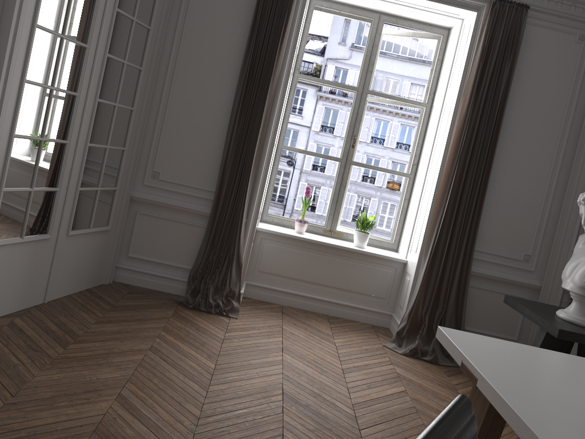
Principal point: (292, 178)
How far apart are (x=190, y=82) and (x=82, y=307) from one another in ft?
6.63

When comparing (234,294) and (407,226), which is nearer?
(234,294)

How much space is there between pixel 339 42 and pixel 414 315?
4854 mm

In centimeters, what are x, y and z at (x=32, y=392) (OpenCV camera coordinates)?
(-128, 106, 250)

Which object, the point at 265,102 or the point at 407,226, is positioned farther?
the point at 407,226

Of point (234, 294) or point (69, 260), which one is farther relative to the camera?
point (234, 294)

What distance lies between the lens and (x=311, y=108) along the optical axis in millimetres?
7950

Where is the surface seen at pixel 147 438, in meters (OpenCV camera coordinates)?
(-0.67, 1.20, 2.34)

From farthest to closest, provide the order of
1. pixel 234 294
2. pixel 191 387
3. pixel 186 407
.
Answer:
pixel 234 294, pixel 191 387, pixel 186 407

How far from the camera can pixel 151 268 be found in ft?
14.7

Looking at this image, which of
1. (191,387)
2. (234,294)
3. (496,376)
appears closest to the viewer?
(496,376)

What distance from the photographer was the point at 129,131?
4.14 m

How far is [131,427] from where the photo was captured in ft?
7.84

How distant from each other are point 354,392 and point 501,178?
2.34 metres

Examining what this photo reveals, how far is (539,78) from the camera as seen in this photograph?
4.47m

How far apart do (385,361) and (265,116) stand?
2.23m

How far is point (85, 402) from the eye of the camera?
8.24ft

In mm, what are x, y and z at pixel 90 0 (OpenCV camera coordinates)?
(-1350, -1187, 3375)

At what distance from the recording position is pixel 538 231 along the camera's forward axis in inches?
179

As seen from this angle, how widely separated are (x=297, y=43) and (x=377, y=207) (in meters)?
4.09

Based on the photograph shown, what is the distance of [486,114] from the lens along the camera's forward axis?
14.2 ft

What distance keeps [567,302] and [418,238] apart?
4.28 feet

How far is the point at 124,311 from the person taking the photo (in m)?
3.81
